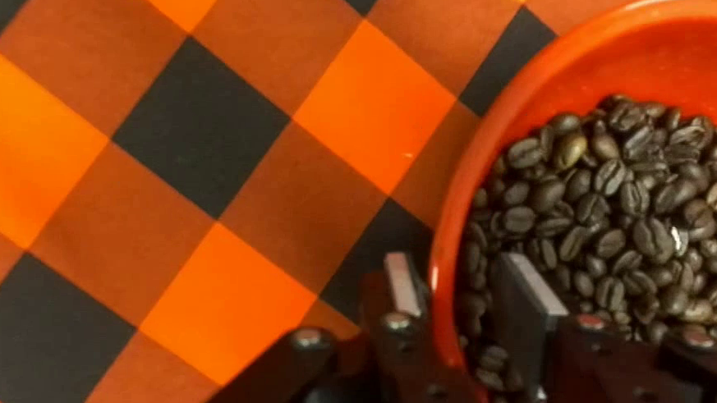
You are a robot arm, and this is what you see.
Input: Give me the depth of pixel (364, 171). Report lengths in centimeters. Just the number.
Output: 19.8
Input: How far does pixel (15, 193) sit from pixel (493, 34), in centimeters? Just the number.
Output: 15.9
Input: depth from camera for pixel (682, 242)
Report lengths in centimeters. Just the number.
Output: 19.6
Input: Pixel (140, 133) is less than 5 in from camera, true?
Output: No
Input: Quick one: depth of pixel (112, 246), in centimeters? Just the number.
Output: 18.1
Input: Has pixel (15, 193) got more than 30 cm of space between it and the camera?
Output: No
